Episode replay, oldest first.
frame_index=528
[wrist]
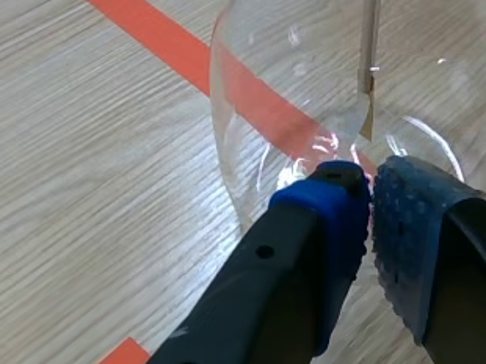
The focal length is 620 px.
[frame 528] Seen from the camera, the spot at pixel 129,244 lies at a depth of 21.9 cm.
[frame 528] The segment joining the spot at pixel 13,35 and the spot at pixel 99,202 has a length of 11.6 cm.
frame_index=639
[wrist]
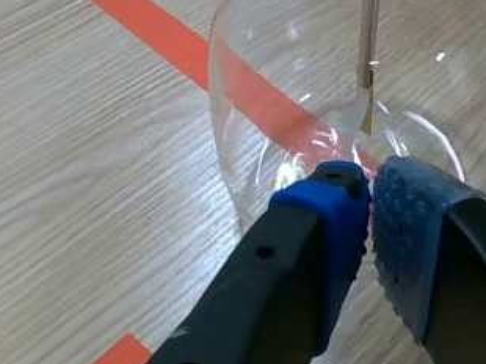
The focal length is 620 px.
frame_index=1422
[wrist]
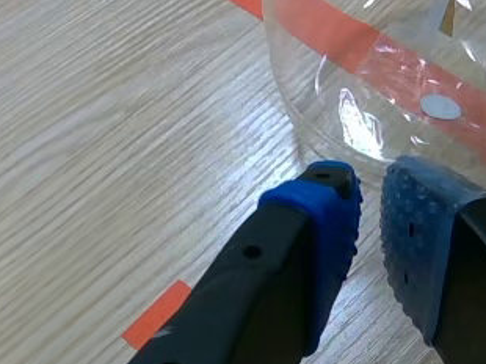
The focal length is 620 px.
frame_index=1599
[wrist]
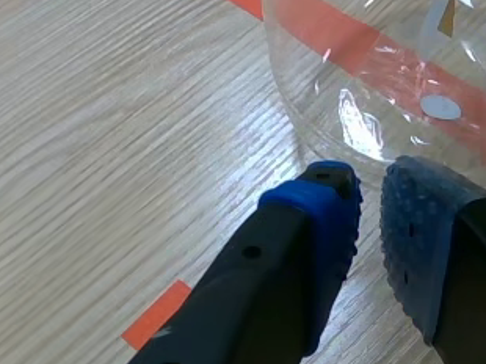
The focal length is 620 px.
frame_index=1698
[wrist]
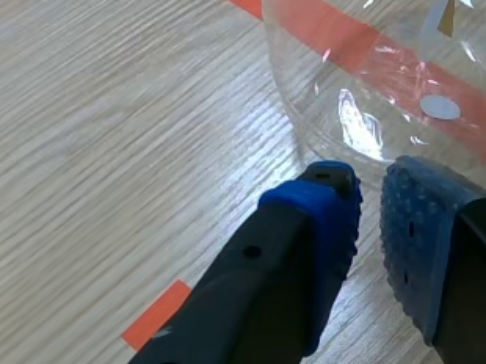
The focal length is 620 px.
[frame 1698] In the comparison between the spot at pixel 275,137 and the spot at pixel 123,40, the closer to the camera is the spot at pixel 275,137.
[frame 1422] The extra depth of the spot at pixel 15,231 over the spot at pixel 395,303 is 3.7 cm.
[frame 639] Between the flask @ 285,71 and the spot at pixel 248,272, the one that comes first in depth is the spot at pixel 248,272.
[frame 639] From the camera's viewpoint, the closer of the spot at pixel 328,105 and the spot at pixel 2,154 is the spot at pixel 328,105.
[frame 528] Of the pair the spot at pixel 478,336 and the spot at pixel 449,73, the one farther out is the spot at pixel 449,73.
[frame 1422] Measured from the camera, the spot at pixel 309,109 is 18.6 cm away.
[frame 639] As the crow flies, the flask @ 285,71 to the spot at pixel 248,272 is 6.2 cm.
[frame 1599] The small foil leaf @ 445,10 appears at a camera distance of 19.8 cm.
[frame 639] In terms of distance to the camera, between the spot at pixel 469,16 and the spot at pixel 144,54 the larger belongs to the spot at pixel 144,54.
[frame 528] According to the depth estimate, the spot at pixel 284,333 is 8.7 cm from the camera.
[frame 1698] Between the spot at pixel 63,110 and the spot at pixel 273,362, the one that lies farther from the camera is the spot at pixel 63,110.
